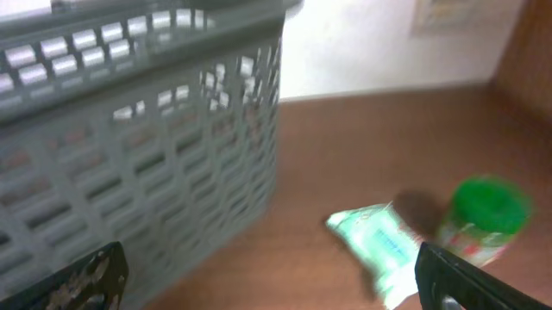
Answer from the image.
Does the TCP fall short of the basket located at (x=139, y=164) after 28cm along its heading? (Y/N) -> N
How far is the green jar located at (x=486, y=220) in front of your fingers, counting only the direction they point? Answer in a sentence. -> The axial distance from the jaws to the green jar located at (x=486, y=220) is 15.9cm.
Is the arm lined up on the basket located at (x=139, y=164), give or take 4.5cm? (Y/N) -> N
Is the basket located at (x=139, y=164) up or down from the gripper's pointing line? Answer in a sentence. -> For pointing at the basket located at (x=139, y=164), the required vertical shift in the end effector's frame is down.
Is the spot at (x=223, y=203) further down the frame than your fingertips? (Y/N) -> N.
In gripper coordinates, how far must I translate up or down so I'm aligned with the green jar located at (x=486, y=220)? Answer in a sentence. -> The gripper's vertical error to the green jar located at (x=486, y=220), expressed in its own frame, is 10.8cm down.
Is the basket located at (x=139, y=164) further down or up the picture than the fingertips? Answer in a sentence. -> In the picture, the basket located at (x=139, y=164) appears further up.
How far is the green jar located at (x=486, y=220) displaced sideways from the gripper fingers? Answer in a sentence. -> The side offset from the fingertips to the green jar located at (x=486, y=220) works out to 21.6cm to the right.
